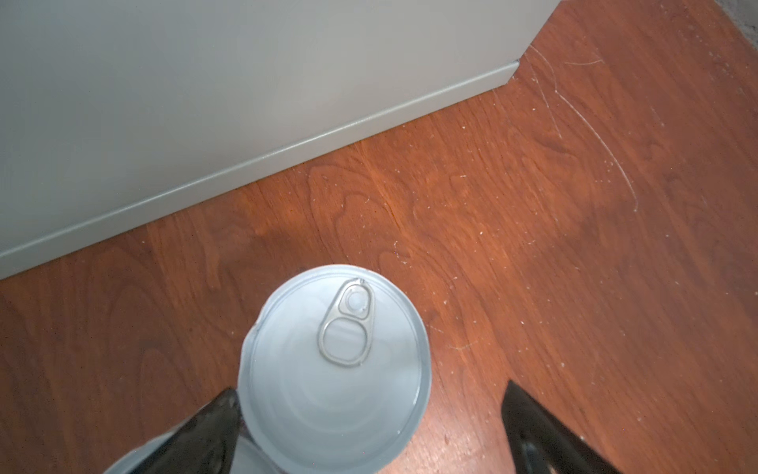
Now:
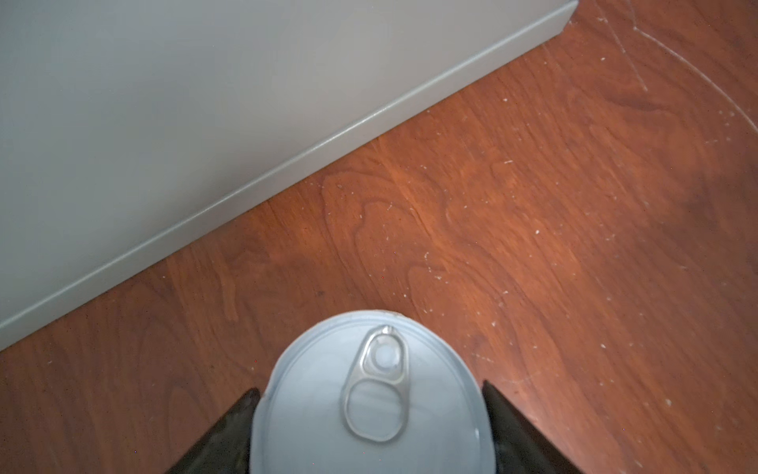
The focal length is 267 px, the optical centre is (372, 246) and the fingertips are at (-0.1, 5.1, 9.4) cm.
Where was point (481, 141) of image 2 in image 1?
[444, 157]
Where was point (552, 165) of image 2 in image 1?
[494, 183]
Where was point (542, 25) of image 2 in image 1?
[493, 75]
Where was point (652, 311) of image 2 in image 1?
[556, 298]
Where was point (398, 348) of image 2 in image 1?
[367, 296]
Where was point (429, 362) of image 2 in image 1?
[390, 308]
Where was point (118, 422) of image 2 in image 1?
[80, 383]
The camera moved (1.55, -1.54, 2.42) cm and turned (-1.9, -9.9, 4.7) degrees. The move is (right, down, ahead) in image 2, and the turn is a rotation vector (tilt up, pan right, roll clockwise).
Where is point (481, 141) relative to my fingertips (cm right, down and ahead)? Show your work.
In image 1: (444, 157)
Lens distortion: small
Without the rotation = (444, 157) rotated by (1.9, 9.9, -4.7) degrees = (489, 133)
Parallax in x = 489 - 481 = 8 px, too small to triangulate
Depth by eye ≈ 16.6 cm
Right of the camera ≈ 6.8 cm
Down from the camera ≈ -6.1 cm
Offset = (right, down, depth) - fingertips = (6.8, -6.1, 16.6) - (-0.1, 5.1, 9.4) = (6.9, -11.2, 7.2) cm
Is that point where the fingertips would close? no
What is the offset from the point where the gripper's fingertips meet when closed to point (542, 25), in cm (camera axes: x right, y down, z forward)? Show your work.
In image 1: (493, 75)
Lens distortion: small
Without the rotation = (493, 75) rotated by (1.9, 9.9, -4.7) degrees = (540, 32)
Parallax in y = 32 - 25 = 7 px, too small to triangulate
Depth by eye ≈ 16.1 cm
Right of the camera ≈ 10.3 cm
Down from the camera ≈ -12.5 cm
Offset = (right, down, depth) - fingertips = (10.3, -12.5, 16.1) - (-0.1, 5.1, 9.4) = (10.4, -17.6, 6.7) cm
Is that point where the fingertips would close? no
